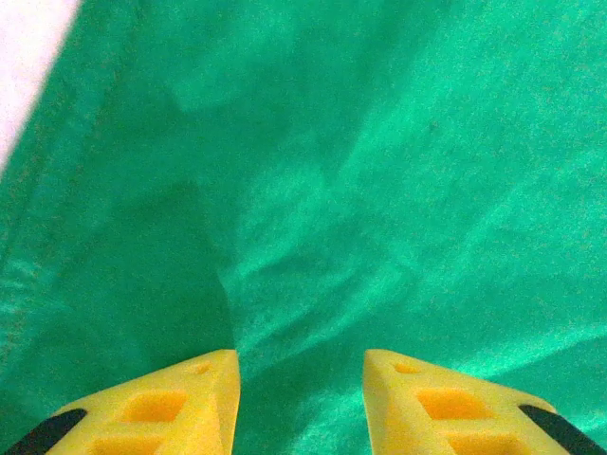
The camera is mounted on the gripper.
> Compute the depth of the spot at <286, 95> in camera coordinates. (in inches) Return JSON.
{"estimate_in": 3.6}
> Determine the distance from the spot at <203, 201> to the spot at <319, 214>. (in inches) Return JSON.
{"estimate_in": 1.2}
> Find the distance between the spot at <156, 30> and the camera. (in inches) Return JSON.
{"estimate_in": 3.1}
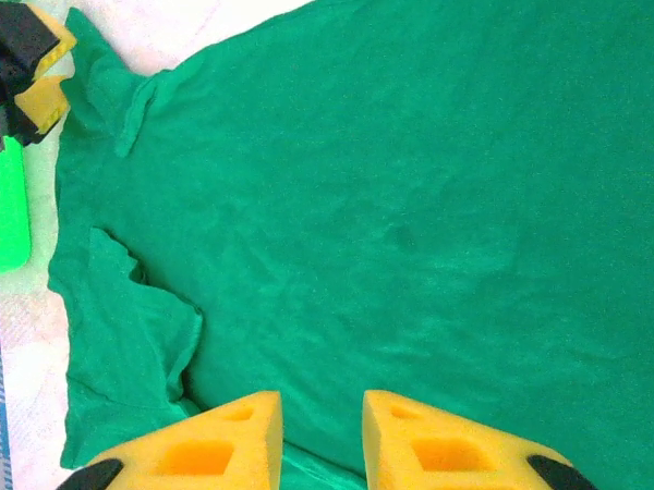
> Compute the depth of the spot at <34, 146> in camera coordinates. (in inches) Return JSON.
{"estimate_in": 18.8}
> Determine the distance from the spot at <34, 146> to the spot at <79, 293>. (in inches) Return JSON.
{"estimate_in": 7.6}
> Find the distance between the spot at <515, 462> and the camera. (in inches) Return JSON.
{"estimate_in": 2.4}
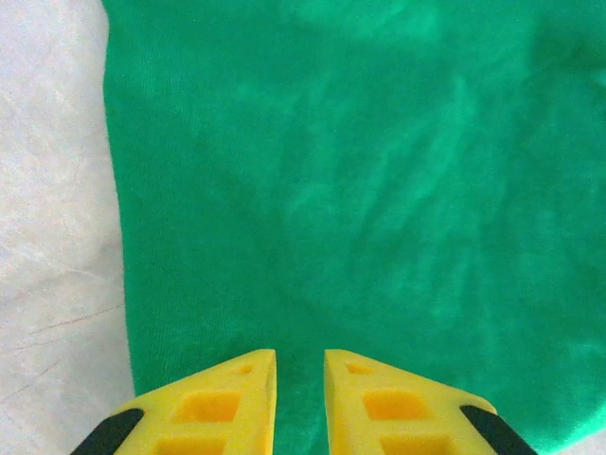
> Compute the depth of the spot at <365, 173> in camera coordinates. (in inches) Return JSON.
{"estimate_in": 5.1}
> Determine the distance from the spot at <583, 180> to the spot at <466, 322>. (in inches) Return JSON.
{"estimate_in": 3.5}
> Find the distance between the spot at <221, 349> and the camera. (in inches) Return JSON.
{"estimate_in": 4.3}
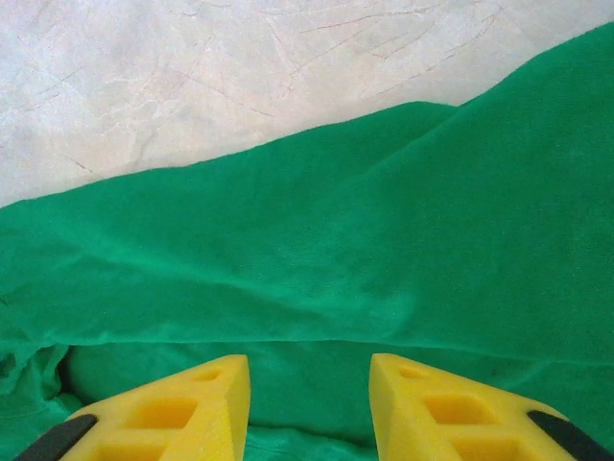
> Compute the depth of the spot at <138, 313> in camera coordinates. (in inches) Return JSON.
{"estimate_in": 8.9}
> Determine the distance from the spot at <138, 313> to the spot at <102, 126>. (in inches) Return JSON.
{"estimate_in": 4.7}
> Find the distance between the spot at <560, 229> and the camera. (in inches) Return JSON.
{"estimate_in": 5.3}
